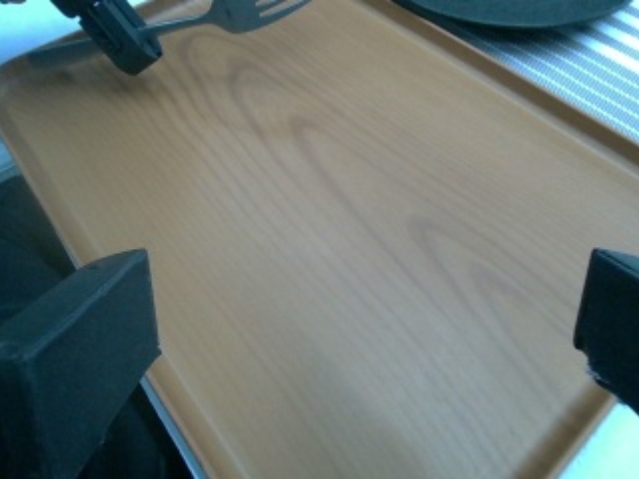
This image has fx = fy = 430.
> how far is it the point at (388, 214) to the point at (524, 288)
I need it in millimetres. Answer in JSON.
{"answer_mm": 74}
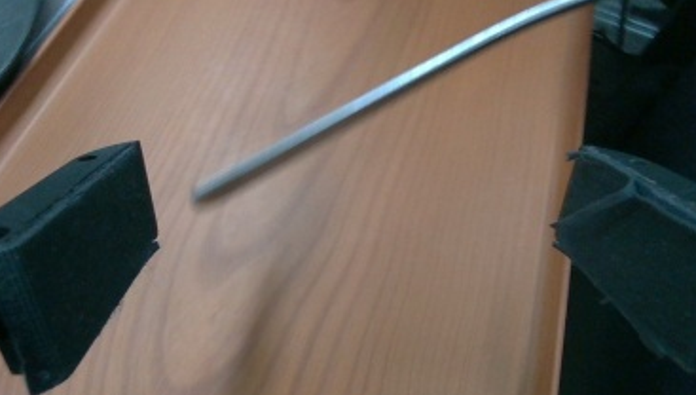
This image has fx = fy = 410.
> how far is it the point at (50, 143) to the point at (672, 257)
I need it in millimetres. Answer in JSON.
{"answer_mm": 222}
